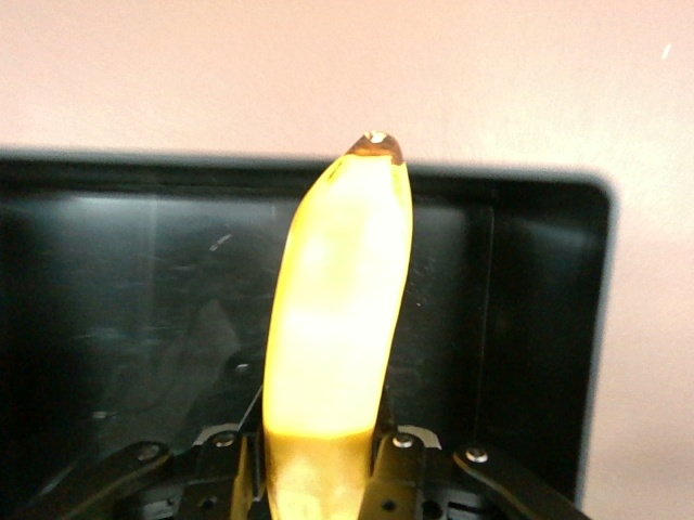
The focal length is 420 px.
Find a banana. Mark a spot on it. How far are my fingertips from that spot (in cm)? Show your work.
Where the fingertips would meet: at (324, 423), depth ~ 16.4 cm
Banana: at (336, 325), depth ~ 10.9 cm
Ahead = object depth - fingertip depth = 10.9 - 16.4 = -5.5 cm
Right of the fingertips ~ 0.7 cm
Down from the fingertips ~ -4.7 cm
Total distance = sqrt(ahead**2 + right**2 + down**2) = sqrt((-5.5)**2 + 0.7**2 + (-4.7)**2) = 7.3 cm
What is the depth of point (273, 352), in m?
0.114
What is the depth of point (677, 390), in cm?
27.2
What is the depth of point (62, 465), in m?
0.265
